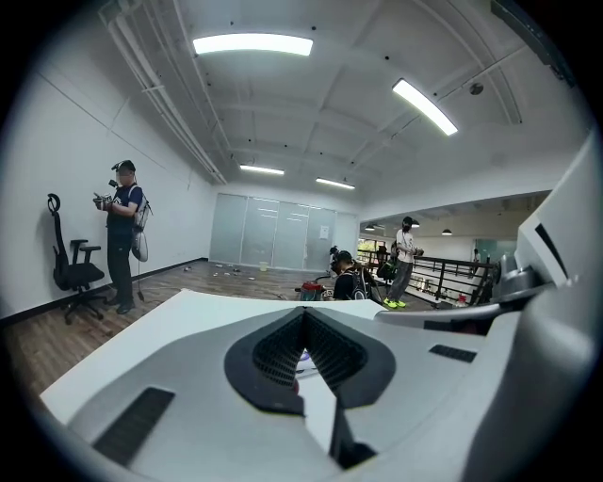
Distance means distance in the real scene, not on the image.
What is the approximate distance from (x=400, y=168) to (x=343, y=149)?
1778mm

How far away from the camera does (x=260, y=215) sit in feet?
14.989

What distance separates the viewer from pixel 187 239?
316.0 centimetres

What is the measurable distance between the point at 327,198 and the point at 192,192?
4.307m

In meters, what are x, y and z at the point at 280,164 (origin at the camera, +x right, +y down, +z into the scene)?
(-0.738, -2.540, 4.371)

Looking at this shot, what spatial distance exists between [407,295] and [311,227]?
3.516 m

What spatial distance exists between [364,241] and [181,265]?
5957 mm

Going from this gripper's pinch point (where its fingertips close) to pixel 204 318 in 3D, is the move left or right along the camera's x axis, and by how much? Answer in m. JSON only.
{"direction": "left", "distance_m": 0.293}

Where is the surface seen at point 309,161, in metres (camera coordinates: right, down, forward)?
(0.204, -2.319, 3.848)

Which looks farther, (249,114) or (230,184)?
(230,184)

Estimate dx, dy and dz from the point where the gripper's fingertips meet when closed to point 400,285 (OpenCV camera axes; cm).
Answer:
(172.5, 74.8, 204.6)

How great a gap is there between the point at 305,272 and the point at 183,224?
12.397 feet

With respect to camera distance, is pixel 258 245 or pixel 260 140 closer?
pixel 260 140

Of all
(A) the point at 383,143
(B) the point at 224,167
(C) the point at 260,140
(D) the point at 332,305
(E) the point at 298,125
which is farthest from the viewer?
(B) the point at 224,167

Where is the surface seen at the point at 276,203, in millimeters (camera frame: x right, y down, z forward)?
(-880, -1244, 4689)

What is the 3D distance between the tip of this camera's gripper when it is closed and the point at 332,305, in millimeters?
533

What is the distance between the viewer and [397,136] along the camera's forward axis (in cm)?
247.8

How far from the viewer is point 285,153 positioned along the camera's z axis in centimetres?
367.1

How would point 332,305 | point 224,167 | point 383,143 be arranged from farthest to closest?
point 224,167
point 383,143
point 332,305

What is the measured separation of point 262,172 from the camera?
181.73 inches

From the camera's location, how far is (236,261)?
4.348 m

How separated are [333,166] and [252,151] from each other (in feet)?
7.788

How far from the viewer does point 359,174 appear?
13.786 feet

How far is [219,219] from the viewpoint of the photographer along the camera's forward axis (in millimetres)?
4291

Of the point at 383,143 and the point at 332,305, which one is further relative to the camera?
the point at 383,143

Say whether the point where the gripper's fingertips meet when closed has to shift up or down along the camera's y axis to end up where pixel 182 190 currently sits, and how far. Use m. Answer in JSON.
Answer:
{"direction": "up", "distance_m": 1.248}

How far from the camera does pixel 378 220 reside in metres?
4.575
